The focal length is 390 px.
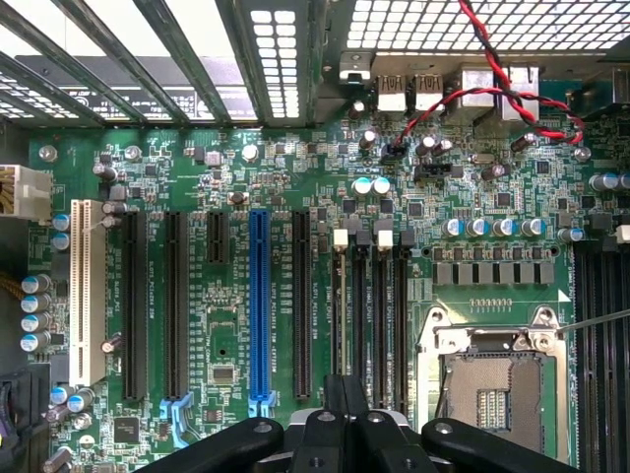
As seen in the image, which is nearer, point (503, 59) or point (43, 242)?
point (503, 59)

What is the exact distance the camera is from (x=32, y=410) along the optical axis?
7.03 inches

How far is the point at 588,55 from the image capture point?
16.4cm

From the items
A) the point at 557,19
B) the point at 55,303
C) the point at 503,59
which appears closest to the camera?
the point at 557,19

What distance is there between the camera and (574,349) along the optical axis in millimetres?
196

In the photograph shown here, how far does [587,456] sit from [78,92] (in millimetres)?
317

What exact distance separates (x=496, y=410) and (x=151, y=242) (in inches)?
7.58

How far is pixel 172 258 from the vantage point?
0.631 feet

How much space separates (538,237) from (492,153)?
0.163ft

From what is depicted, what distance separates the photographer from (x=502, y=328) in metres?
0.194

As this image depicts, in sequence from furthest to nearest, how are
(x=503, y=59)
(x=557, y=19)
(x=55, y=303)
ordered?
1. (x=55, y=303)
2. (x=503, y=59)
3. (x=557, y=19)

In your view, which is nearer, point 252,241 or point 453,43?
point 453,43

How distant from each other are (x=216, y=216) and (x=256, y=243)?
25 mm

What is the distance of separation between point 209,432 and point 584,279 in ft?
0.671

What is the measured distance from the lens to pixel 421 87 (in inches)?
7.15

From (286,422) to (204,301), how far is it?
2.86 inches

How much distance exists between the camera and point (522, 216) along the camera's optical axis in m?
0.198

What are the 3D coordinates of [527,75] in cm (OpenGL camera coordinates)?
(9.4, 7.3, -16.9)

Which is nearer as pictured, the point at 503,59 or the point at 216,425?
the point at 503,59

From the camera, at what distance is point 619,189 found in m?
0.196

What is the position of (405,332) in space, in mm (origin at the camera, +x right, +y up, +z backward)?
(45, -46, -193)

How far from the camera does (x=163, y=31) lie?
0.112 metres

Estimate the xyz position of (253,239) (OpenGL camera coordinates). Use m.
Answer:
(-0.030, 0.001, -0.191)
